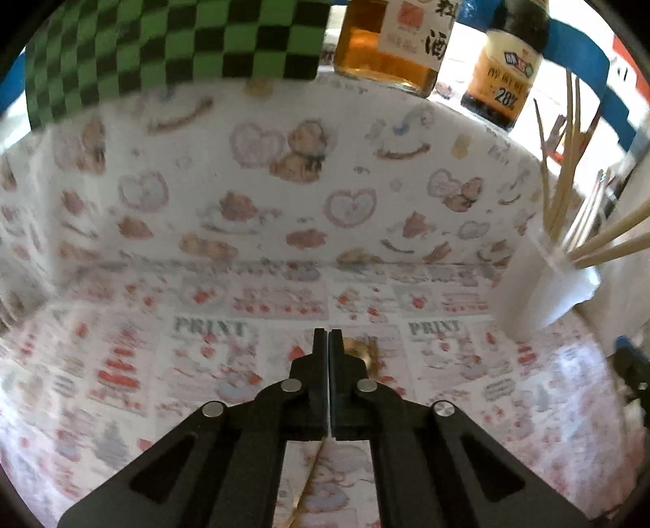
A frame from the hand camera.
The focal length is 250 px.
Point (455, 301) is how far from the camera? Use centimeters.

Maybe 21.2 cm.

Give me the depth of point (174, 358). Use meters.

The camera is 0.135 m from point (174, 358).

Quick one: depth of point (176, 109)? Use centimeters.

9.0 cm.

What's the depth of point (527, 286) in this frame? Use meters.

Estimated at 0.164 m.

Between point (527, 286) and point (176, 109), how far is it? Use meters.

roughly 0.279 m

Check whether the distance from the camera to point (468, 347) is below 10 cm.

no

